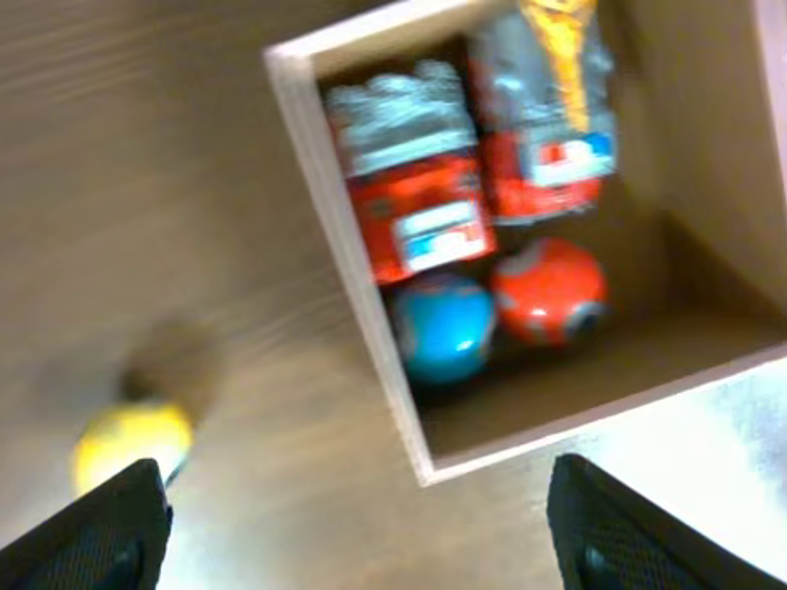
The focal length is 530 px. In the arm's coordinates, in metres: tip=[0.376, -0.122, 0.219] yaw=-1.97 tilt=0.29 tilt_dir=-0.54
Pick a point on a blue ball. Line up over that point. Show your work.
Blue ball: at (445, 312)
Going straight down, the gripper lands at: (346, 290)
Gap right in the picture: about 0.049 m
Gap up in the picture: about -0.002 m
Picture right, in the arm's axes = (cos(yaw), sin(yaw)) = (cos(-1.97), sin(-1.97)) = (-0.389, -0.921)
Picture up, in the arm's axes = (-sin(yaw), cos(yaw)) = (0.921, -0.389)
Move = gap right * picture right + gap up * picture up = 0.049 * (-0.389, -0.921) + (-0.002) * (0.921, -0.389) = (-0.021, -0.044) m
Goal = tip + move = (0.376, -0.122) + (-0.021, -0.044) = (0.355, -0.166) m
Length of the move = sqrt((-0.021)^2 + (-0.044)^2) = 0.049 m
Lined up already (within 0.02 m)? 0.049 >= 0.02, so no
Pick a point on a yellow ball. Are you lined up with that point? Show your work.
Yellow ball: at (138, 431)
Going straight down, the gripper lands at: (346, 290)
Gap right in the picture: about -0.108 m
Gap up in the picture: about -0.068 m
Picture right, in the arm's axes = (cos(yaw), sin(yaw)) = (cos(-1.97), sin(-1.97)) = (-0.389, -0.921)
Picture up, in the arm's axes = (-sin(yaw), cos(yaw)) = (0.921, -0.389)
Move = gap right * picture right + gap up * picture up = -0.108 * (-0.389, -0.921) + (-0.068) * (0.921, -0.389) = (-0.021, 0.126) m
Goal = tip + move = (0.376, -0.122) + (-0.021, 0.126) = (0.355, 0.004) m
Length of the move = sqrt((-0.021)^2 + 0.126^2) = 0.128 m
Lined up (within 0.02 m)? 0.128 >= 0.02, so no
